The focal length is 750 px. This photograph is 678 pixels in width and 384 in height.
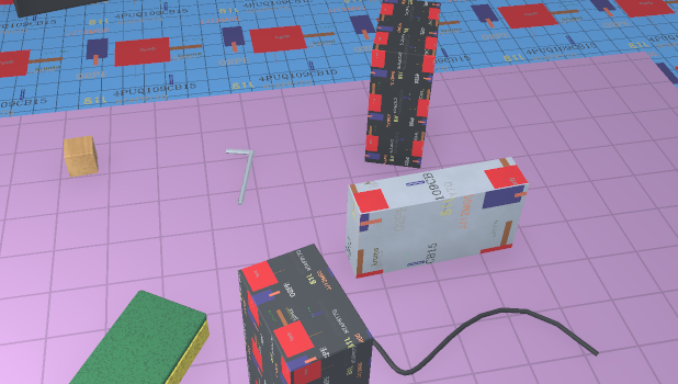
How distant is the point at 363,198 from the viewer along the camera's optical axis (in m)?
0.70

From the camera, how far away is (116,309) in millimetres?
719

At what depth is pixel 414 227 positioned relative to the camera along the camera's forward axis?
0.72 m

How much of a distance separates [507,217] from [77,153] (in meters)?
0.47

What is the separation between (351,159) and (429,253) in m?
0.17

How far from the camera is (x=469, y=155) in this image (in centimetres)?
89.0

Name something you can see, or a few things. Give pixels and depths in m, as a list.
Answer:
- box (402, 81): 0.789 m
- sponge (140, 361): 0.642 m

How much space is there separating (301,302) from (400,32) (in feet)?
1.22

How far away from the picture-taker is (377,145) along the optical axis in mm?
855

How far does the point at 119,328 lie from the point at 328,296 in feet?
0.77

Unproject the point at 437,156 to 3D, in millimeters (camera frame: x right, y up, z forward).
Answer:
(115, 42, 887)

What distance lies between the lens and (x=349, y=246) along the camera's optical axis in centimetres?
75.7

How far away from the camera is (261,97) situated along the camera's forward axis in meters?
0.96

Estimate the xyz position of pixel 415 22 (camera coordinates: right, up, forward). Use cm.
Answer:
(8.2, 18.2, 80.6)

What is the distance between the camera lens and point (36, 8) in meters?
2.26
